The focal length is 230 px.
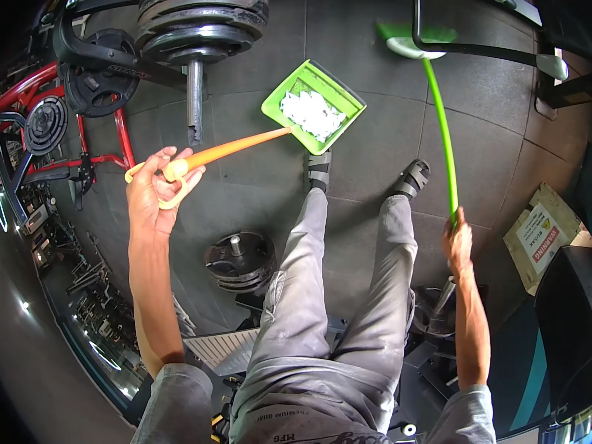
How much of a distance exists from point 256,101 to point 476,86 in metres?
0.950

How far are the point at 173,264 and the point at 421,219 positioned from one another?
228.3 centimetres

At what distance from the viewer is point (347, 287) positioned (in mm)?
1285

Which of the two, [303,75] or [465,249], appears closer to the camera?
[465,249]

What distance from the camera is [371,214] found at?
1.060m

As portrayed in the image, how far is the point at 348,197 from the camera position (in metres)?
1.060

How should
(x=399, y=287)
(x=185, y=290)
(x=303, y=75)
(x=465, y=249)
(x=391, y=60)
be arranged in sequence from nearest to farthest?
(x=465, y=249)
(x=399, y=287)
(x=391, y=60)
(x=303, y=75)
(x=185, y=290)

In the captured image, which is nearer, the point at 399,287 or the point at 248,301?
the point at 399,287

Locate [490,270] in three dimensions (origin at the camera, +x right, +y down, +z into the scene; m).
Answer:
(1.097, 0.272, 0.925)

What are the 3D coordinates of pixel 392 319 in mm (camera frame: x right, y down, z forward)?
(217, 222, 453)

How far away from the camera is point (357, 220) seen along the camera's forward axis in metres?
1.103

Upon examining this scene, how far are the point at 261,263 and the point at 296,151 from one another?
55.3 centimetres

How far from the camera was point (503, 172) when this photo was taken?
2.235 feet

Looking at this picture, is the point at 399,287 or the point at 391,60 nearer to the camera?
the point at 399,287

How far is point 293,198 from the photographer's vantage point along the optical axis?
1.168 metres

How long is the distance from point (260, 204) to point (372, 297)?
88.7 cm

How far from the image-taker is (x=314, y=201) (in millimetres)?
889

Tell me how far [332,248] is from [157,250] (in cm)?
107.3

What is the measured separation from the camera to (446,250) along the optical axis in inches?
17.60

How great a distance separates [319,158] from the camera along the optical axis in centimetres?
94.5

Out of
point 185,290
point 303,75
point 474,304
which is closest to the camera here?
point 474,304

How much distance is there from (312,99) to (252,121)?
325 mm

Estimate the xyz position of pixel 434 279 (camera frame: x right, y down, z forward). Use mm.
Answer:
(705, 296, 991)
